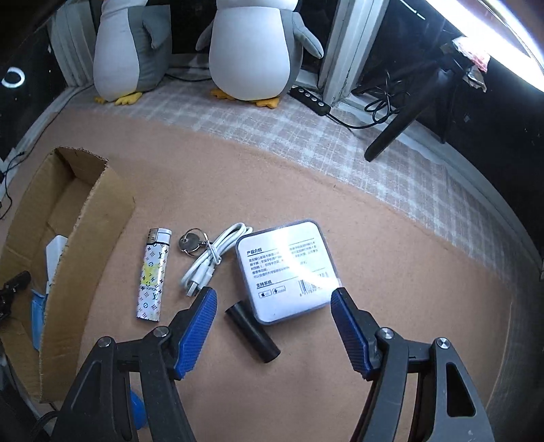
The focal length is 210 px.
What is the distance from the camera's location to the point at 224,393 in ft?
0.44

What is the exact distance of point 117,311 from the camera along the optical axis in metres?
0.14

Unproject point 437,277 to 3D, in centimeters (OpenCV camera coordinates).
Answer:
(18.9, 4.9, 18.4)

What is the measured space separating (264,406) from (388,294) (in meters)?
0.15

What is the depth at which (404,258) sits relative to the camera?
7.44 inches

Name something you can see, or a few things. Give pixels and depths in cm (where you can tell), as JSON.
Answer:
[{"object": "white cable", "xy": [214, 257]}, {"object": "key ring", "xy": [191, 242]}, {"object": "square tin", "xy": [284, 270], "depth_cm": 15.0}, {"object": "black cylinder", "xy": [252, 332], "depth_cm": 14.1}, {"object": "cork mat", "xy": [391, 255], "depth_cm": 18.9}, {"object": "patterned lighter", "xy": [153, 274], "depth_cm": 15.3}]

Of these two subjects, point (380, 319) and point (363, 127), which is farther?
point (363, 127)

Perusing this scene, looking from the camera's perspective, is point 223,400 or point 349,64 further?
point 349,64

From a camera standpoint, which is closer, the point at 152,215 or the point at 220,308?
the point at 220,308

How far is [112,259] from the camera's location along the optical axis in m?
0.16

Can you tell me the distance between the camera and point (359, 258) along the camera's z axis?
0.18 meters

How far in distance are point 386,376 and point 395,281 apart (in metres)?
0.15

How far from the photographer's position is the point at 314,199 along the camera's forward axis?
0.664ft

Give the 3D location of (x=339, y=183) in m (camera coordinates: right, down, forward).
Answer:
(0.071, -0.056, 0.212)

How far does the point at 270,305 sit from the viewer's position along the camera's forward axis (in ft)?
0.46

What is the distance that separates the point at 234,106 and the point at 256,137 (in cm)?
7.6

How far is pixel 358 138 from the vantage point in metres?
0.25

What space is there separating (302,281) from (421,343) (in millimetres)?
95
